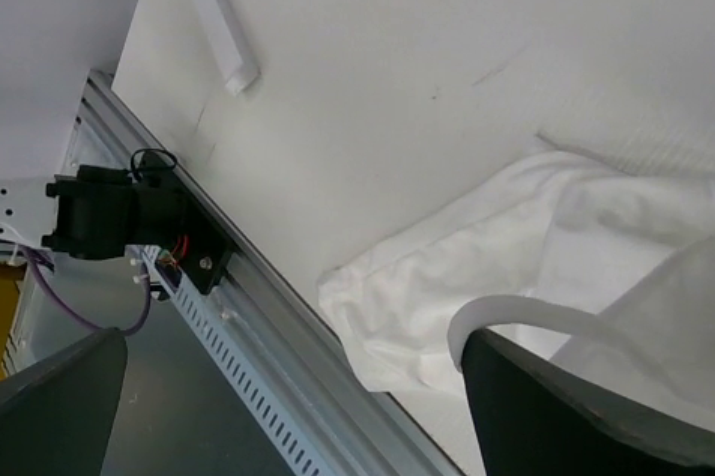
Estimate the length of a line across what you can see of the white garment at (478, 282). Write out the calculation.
Real size ~ 25.0 cm
Endpoints: (349, 360), (657, 177)
Size in pixels = sqrt((657 - 349)**2 + (360 - 177)**2) = 358 px
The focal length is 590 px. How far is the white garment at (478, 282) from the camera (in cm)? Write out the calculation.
Distance = focal length * real size / size in pixels = 590 * 25.0 / 358 = 41.2 cm
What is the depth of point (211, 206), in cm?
61.2
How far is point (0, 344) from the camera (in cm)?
290.8
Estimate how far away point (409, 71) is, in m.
0.440
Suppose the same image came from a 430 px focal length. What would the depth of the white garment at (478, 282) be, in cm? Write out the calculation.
Distance = focal length * real size / size in pixels = 430 * 25.0 / 358 = 30.0 cm
